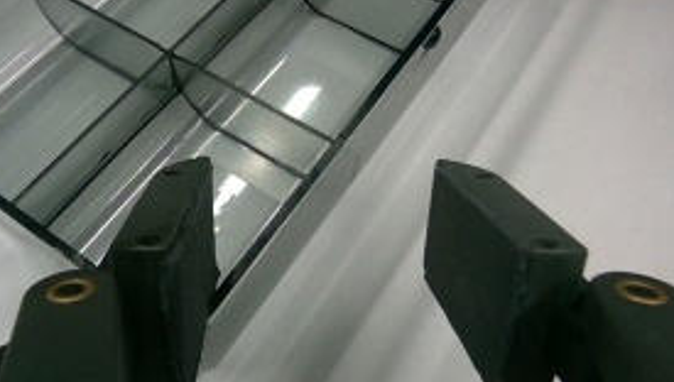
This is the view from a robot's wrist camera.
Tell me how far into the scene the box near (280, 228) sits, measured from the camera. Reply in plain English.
The range from the camera to the box near (280, 228) is 4.1 in.
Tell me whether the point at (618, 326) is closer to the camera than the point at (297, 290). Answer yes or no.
yes
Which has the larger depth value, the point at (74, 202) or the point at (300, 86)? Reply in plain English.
Comparing the point at (74, 202) with the point at (300, 86), the object at greater depth is the point at (300, 86).
